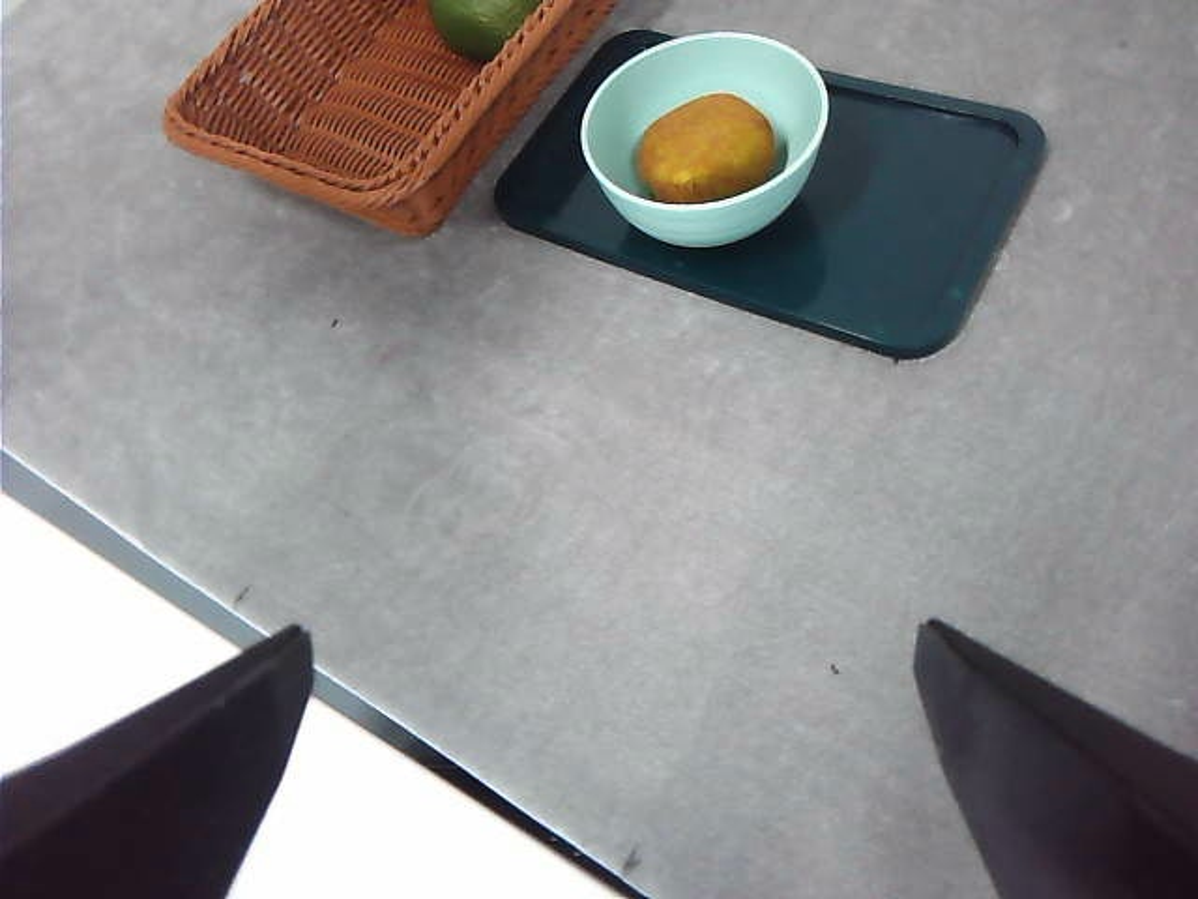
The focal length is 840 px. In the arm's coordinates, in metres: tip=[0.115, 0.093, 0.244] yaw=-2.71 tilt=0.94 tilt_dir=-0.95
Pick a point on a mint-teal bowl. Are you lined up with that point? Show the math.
Mint-teal bowl: at (790, 92)
Where the gripper would land if lowered straight down: (757, 840)
Error right in the picture ≈ 0.048 m
Error up in the picture ≈ 0.336 m
Picture right, in the arm's axes = (cos(yaw), sin(yaw)) = (cos(-2.71), sin(-2.71)) = (-0.908, -0.418)
Picture up, in the arm's axes = (-sin(yaw), cos(yaw)) = (0.418, -0.908)
Move = error right * picture right + error up * picture up = 0.048 * (-0.908, -0.418) + 0.336 * (0.418, -0.908) = (0.097, -0.325) m
Target = tip + move = (0.115, 0.093) + (0.097, -0.325) = (0.212, -0.232) m
Length of the move = sqrt(0.097^2 + (-0.325)^2) = 0.339 m
Lined up (within 0.02 m)? 0.339 >= 0.02, so no
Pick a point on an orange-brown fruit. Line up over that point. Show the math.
Orange-brown fruit: at (708, 148)
Where the gripper would land if lowered straight down: (757, 840)
Error right in the picture ≈ 0.004 m
Error up in the picture ≈ 0.308 m
Picture right, in the arm's axes = (cos(yaw), sin(yaw)) = (cos(-2.71), sin(-2.71)) = (-0.908, -0.418)
Picture up, in the arm's axes = (-sin(yaw), cos(yaw)) = (0.418, -0.908)
Move = error right * picture right + error up * picture up = 0.004 * (-0.908, -0.418) + 0.308 * (0.418, -0.908) = (0.125, -0.281) m
Target = tip + move = (0.115, 0.093) + (0.125, -0.281) = (0.240, -0.188) m
Length of the move = sqrt(0.125^2 + (-0.281)^2) = 0.308 m
Lined up to begin with (within 0.02 m)? 0.308 >= 0.02, so no
